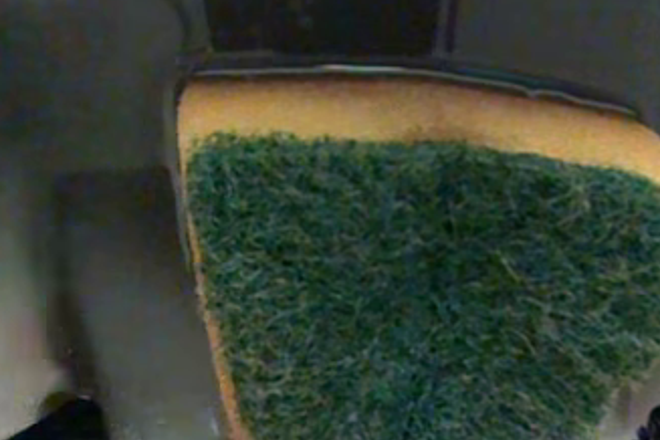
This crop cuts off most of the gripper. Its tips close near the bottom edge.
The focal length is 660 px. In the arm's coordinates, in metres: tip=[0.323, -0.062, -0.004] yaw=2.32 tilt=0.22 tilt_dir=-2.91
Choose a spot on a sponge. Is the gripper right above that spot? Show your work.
Sponge: pixel (443, 239)
Spot straight below the gripper: (367, 438)
Error right in the image ≈ 0.006 m
Error up in the image ≈ 0.036 m
Image right, in the arm's axes = (cos(yaw), sin(yaw)) = (cos(2.32), sin(2.32)) = (-0.681, 0.732)
Image up, in the arm's axes = (-sin(yaw), cos(yaw)) = (-0.732, -0.681)
Move = error right * image right + error up * image up = 0.006 * (-0.681, 0.732) + 0.036 * (-0.732, -0.681) = (-0.030, -0.020) m
Goal = tip + move = (0.323, -0.062) + (-0.030, -0.020) = (0.293, -0.082) m
Distance to move = sqrt((-0.030)^2 + (-0.020)^2) = 0.036 m
Lined up (within 0.02 m)? 0.036 >= 0.02, so no
